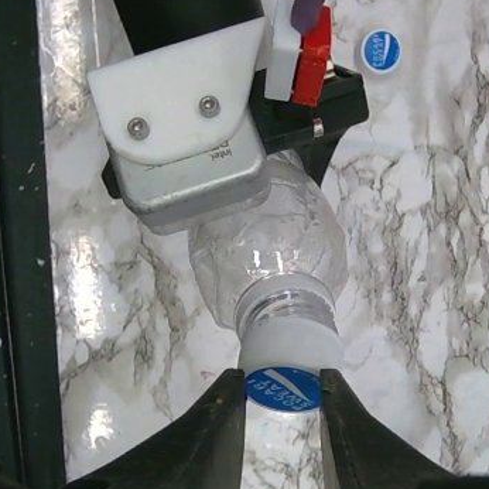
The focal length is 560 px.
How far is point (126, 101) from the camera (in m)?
0.15
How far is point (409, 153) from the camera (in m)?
0.41
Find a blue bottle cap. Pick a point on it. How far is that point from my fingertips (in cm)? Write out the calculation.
Where the fingertips would meet: at (282, 380), depth: about 14.9 cm
Blue bottle cap: at (380, 48), depth: about 37.0 cm
Forward = object depth - fingertip depth = 37.0 - 14.9 = 22.1 cm
Right of the fingertips: about 5.7 cm
Down from the fingertips: about -19.3 cm
Total distance = sqrt(forward^2 + right^2 + down^2) = sqrt(22.1^2 + 5.7^2 + (-19.3)^2) = 29.9 cm
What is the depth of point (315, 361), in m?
0.15
